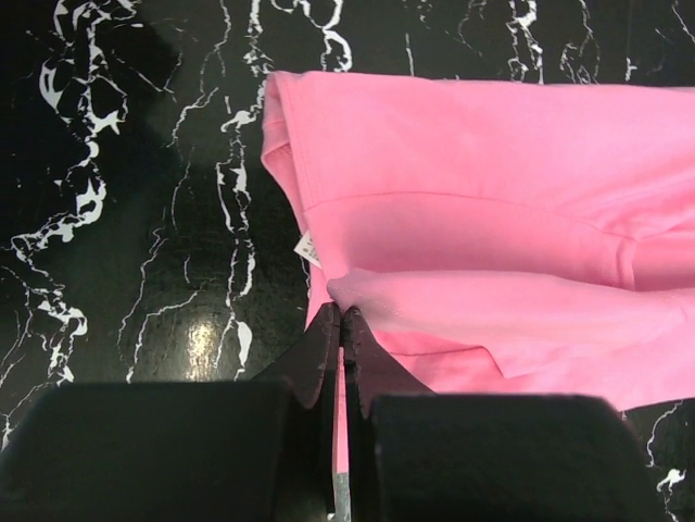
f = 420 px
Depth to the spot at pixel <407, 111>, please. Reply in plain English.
The camera is 256 millimetres from the spot at pixel <407, 111>.
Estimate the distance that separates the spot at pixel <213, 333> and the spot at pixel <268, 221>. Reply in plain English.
Roughly 77 millimetres in a straight line.
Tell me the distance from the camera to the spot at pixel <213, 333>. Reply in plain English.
The depth is 260 millimetres.
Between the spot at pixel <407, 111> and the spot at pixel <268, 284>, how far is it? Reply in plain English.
About 136 millimetres apart.
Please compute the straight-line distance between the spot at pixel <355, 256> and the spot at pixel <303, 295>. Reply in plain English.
~46 millimetres
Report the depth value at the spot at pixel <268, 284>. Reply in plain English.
It's roughly 265 millimetres from the lens.
